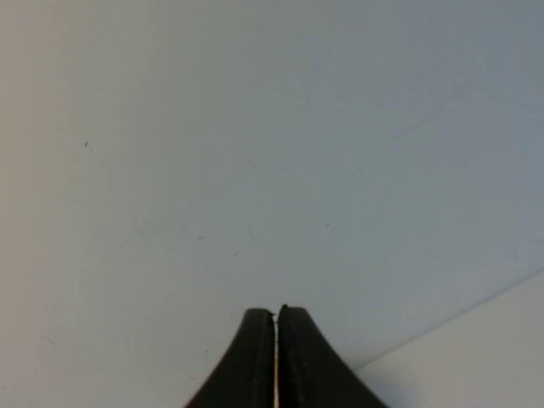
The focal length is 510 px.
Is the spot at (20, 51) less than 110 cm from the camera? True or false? True
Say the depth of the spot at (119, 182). About 59.2 cm
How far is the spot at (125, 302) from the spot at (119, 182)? About 15.1 cm
